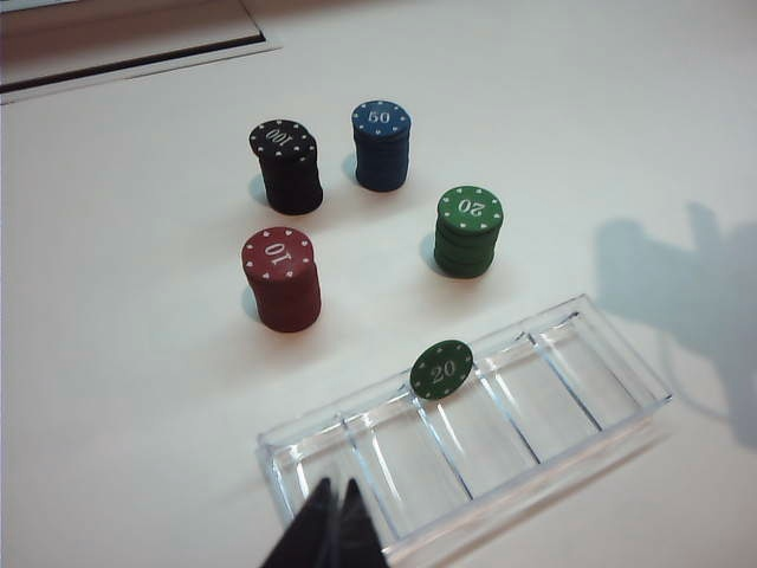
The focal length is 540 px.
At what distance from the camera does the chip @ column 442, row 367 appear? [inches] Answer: Roughly 11.3 inches.
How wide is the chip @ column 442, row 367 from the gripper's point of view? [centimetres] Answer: It's about 3.7 centimetres across.
